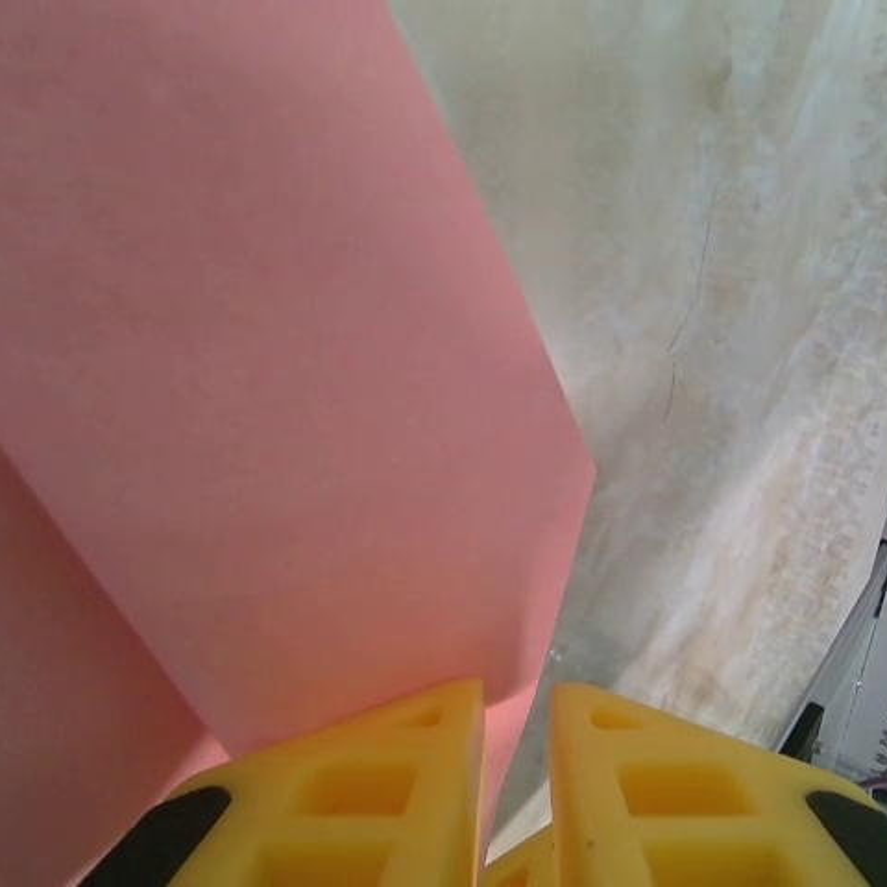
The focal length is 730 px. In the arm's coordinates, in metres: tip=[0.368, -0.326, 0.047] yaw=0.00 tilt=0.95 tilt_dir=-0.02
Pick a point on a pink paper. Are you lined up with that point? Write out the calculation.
Pink paper: pixel (231, 315)
Spot straight below the gripper: (470, 687)
Offset right in the image ≈ -0.017 m
Offset up in the image ≈ 0.053 m
Image right, in the arm's axes = (cos(yaw), sin(yaw)) = (cos(0.00), sin(0.00)) = (1.000, 0.000)
Image up, in the arm's axes = (-sin(yaw), cos(yaw)) = (0.000, 1.000)
Move = offset right × image right + offset up × image up = -0.017 × (1.000, 0.000) + 0.053 × (0.000, 1.000) = (-0.017, 0.053) m
Goal = tip + move = (0.368, -0.326) + (-0.017, 0.053) = (0.351, -0.273) m
Length of the move = √((-0.017)² + 0.053²) = 0.056 m
Lined up (within 0.02 m)? 0.056 ≥ 0.02, so no
